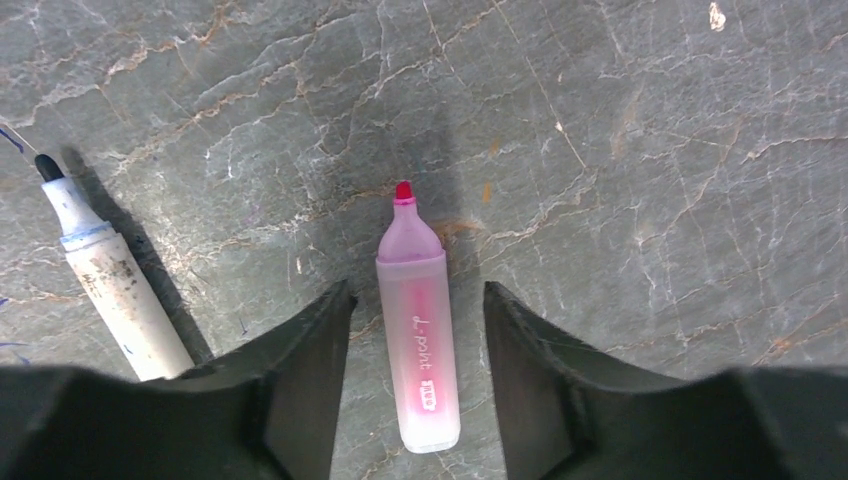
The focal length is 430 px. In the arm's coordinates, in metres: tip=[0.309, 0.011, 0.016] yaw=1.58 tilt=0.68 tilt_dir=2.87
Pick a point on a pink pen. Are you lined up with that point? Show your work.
Pink pen: at (410, 254)
Going straight down, the gripper lands at: (417, 290)
Error right in the image ~ -0.003 m
Error up in the image ~ 0.015 m
Image right, in the arm's axes = (cos(yaw), sin(yaw)) = (cos(1.58), sin(1.58)) = (-0.009, 1.000)
Image up, in the arm's axes = (-sin(yaw), cos(yaw)) = (-1.000, -0.009)
Move = error right * image right + error up * image up = -0.003 * (-0.009, 1.000) + 0.015 * (-1.000, -0.009) = (-0.015, -0.003) m
New position = tip + move = (0.309, 0.011) + (-0.015, -0.003) = (0.294, 0.008) m
Length of the move = sqrt((-0.015)**2 + (-0.003)**2) = 0.015 m
Lined up (within 0.02 m)? 0.015 < 0.02, so yes
